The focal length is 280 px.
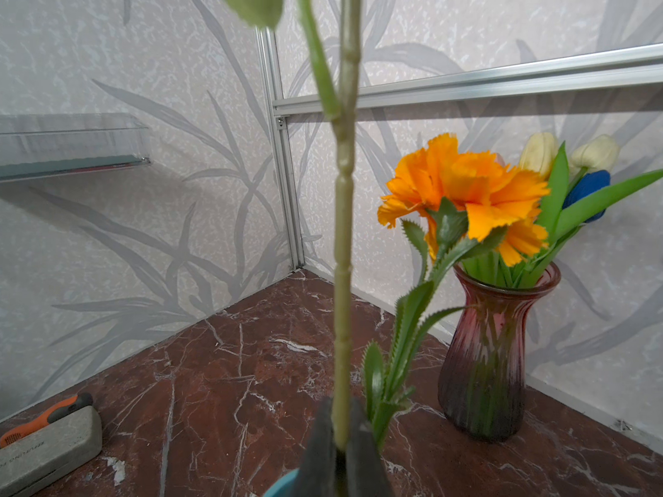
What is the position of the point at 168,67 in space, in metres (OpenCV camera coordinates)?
(-0.314, -0.327, 0.548)

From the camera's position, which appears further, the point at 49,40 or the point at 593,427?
the point at 49,40

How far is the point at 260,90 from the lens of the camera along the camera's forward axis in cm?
67.2

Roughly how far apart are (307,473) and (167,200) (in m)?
0.654

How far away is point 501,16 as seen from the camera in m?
0.339

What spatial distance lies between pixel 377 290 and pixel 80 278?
0.595 meters

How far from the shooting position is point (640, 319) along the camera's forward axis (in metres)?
0.330

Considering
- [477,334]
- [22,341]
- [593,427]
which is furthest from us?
[22,341]

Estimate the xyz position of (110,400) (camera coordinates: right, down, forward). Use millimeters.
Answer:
(-358, 231, 458)

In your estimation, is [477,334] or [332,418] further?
[477,334]

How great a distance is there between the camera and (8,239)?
464 mm

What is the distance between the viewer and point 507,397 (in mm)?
321

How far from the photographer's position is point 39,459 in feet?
1.150

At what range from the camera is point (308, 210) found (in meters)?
0.755

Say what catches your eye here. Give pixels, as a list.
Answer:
- orange marigold (465, 189)

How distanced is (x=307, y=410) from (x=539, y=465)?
29.3 centimetres

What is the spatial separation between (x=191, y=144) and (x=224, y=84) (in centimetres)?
14.5

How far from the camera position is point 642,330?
1.085 feet
